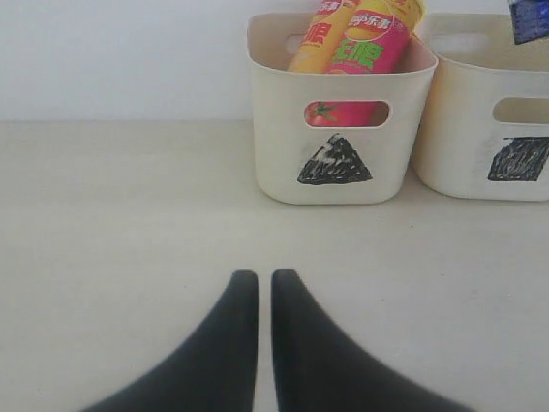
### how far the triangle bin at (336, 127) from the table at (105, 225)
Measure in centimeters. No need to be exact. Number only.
24

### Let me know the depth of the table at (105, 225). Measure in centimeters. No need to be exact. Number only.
46

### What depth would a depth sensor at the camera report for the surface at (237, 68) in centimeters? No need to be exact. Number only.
64

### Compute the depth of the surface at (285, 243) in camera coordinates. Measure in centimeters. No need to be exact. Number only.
45

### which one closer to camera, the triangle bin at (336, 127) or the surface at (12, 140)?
triangle bin at (336, 127)

